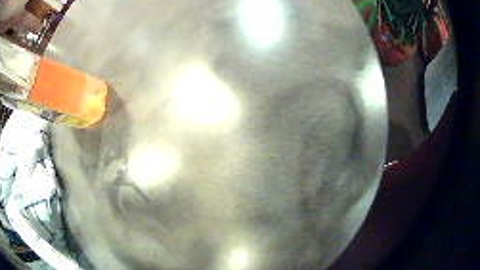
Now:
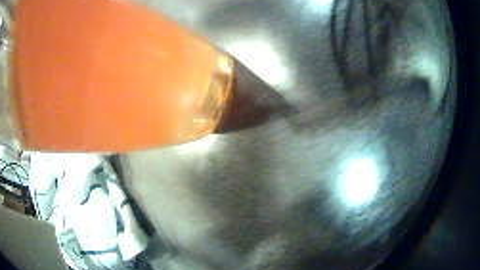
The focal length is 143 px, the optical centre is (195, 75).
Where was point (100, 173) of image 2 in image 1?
[42, 156]
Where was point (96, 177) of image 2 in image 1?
[39, 158]
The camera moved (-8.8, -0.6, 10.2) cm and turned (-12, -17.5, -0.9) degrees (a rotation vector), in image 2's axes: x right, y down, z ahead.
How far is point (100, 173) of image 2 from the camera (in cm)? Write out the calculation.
In image 1: (42, 156)
Lens distortion: too large to triangulate
Estimated depth ≈ 9.2 cm
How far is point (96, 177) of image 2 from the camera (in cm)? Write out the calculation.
In image 1: (39, 158)
Lens distortion: too large to triangulate
Estimated depth ≈ 8.9 cm
